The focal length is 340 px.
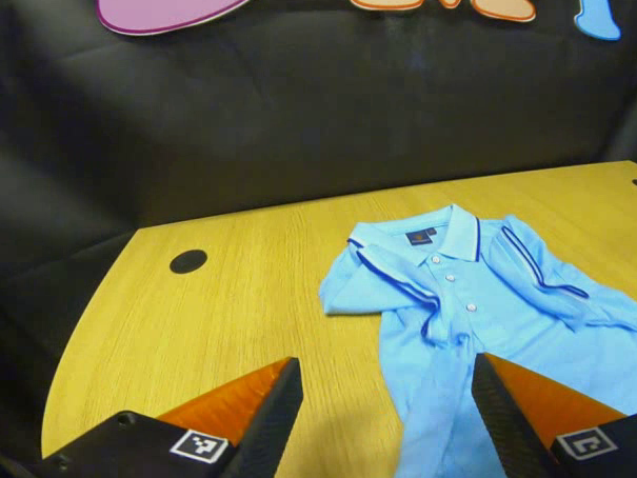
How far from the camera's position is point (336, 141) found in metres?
0.48

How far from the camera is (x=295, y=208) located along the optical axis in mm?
517

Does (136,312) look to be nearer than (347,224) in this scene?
Yes

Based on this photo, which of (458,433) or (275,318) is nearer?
(458,433)

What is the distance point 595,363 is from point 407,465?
171 millimetres

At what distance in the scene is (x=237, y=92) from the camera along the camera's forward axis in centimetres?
41.8

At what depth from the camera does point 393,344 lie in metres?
0.26

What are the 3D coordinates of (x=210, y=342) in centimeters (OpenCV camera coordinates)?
(-10.4, 10.8, 29.0)

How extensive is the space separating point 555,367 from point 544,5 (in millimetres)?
614

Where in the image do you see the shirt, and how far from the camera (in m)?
(493, 337), 0.240 m

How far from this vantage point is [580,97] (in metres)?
0.44

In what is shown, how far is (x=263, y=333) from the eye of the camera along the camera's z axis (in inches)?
11.57

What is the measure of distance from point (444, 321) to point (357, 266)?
124 millimetres

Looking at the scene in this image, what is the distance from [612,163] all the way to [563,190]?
263 millimetres

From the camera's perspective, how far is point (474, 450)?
155 millimetres

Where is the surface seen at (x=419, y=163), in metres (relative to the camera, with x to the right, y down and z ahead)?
(0.160, -0.139, 0.512)

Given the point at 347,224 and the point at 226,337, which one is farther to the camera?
the point at 347,224

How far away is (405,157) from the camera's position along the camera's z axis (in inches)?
19.79
